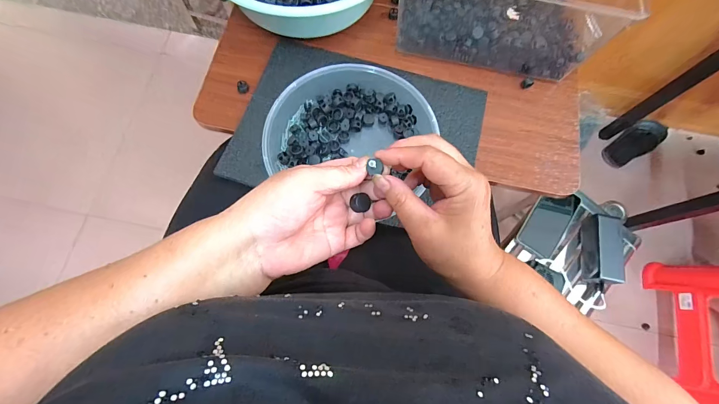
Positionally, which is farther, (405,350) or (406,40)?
(406,40)

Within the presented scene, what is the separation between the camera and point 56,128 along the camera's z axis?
1.07 m

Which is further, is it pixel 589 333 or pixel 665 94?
pixel 665 94

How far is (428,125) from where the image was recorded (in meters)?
0.45

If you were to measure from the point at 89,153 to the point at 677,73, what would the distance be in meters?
1.84

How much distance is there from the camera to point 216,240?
0.22 metres

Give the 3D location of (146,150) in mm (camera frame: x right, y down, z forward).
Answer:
(-692, -168, 1062)

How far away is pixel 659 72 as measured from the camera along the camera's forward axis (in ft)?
3.35

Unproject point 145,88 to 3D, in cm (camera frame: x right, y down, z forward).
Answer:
(-76.4, -40.8, 116.8)

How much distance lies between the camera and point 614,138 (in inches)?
45.07

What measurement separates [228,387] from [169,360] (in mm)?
31

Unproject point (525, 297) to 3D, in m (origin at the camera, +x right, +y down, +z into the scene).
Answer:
(0.126, 0.072, 0.247)

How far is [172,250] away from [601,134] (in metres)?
1.38

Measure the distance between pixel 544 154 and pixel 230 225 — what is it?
18.38 inches

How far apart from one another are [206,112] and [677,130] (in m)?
1.63

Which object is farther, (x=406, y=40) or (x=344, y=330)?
(x=406, y=40)

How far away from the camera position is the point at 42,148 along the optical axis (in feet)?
3.40

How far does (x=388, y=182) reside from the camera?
0.26 m

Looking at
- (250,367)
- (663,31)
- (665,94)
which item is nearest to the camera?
(250,367)

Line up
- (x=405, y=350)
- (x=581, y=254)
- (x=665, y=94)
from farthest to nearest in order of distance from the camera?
(x=665, y=94), (x=581, y=254), (x=405, y=350)

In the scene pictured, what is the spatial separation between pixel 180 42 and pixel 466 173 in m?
1.45

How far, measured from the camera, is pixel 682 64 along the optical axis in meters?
0.99

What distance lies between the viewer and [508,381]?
0.15 m
